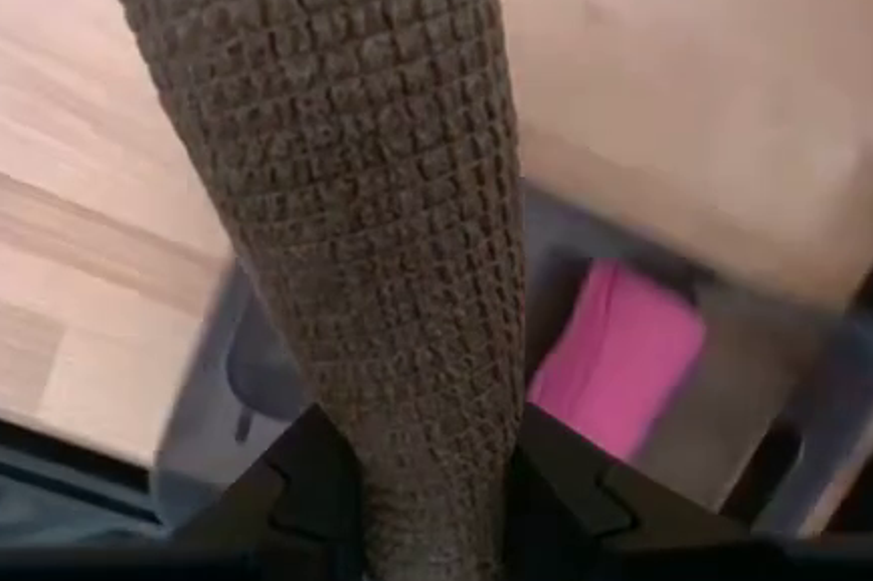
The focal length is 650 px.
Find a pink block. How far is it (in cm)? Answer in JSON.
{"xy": [612, 370], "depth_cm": 22.9}
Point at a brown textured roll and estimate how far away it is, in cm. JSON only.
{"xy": [320, 37], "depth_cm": 6.0}
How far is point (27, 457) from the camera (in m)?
0.264
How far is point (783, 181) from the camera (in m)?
0.261
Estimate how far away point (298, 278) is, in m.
0.072
